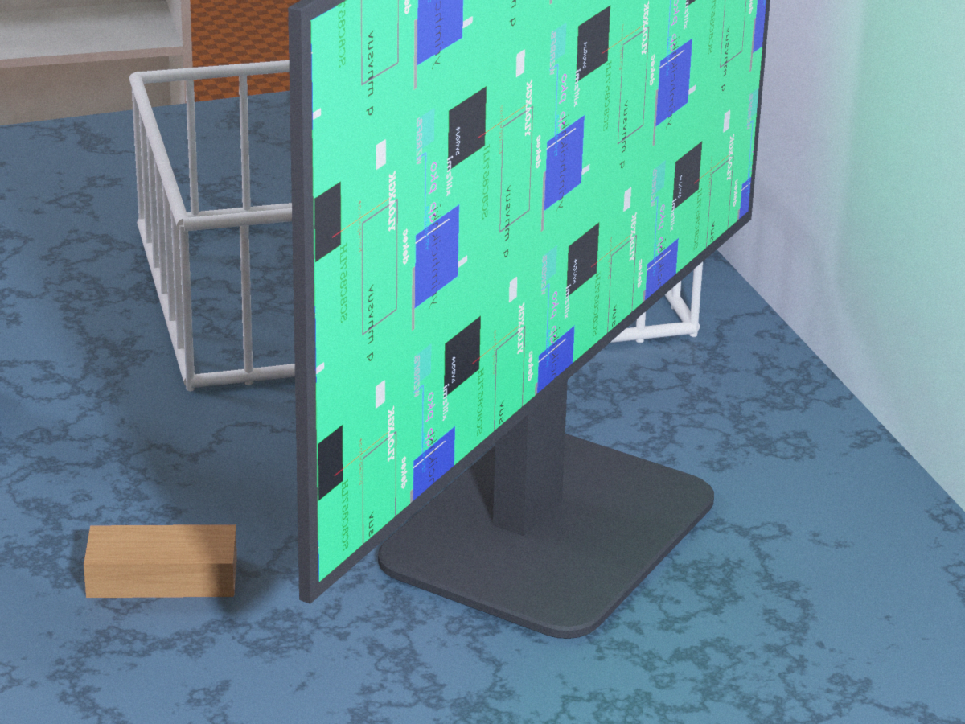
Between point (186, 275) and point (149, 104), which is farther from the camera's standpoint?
point (149, 104)

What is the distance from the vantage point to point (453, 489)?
1757 millimetres

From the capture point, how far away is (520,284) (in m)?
1.57

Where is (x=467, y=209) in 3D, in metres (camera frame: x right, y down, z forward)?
(-0.009, -0.092, 1.475)

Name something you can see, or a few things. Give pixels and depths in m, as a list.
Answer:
- monitor (500, 279): 1.541 m

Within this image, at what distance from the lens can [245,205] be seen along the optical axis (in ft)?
7.00

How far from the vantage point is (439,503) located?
5.711 ft

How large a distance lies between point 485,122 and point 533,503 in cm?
34.4

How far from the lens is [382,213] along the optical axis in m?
1.39

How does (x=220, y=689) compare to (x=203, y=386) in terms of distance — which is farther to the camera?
(x=203, y=386)

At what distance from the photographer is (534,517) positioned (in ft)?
5.62

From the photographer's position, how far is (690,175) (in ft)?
5.78

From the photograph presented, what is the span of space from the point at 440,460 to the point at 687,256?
346 millimetres

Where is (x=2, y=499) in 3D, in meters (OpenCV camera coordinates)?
(-0.344, 0.098, 1.751)

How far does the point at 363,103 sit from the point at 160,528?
453 millimetres

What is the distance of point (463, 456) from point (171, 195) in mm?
410

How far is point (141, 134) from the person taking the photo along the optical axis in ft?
6.65
